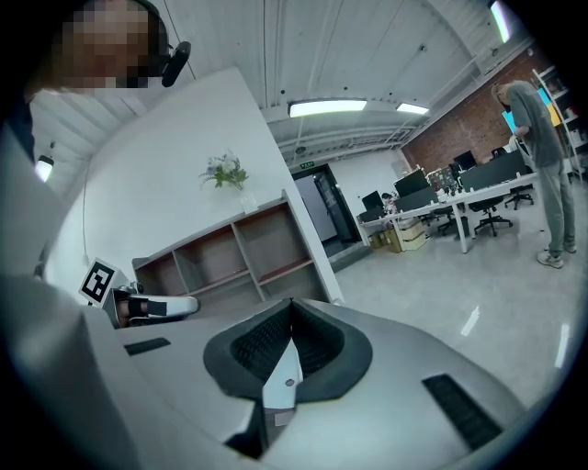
Please tell me the depth of the point at (391, 296) as seen from the camera. (Unit: centimetres)
=> 141.8
Tell me the distance from the viewpoint to the point at (358, 151). (Unit: centimetres)
=> 340.9
the point at (380, 189) vs the point at (266, 294), which is further away
=> point at (380, 189)
Estimate how far the point at (266, 294) lies from the point at (239, 220) in the physical scene. (Unit: centimetres)
=> 35.2
From the camera's point of view, which is nearer: the point at (258, 183) or the point at (239, 220)?
=> point at (239, 220)
From where this photo was taken, how far away is the point at (212, 262)? (Unit: centimetres)
=> 64.9
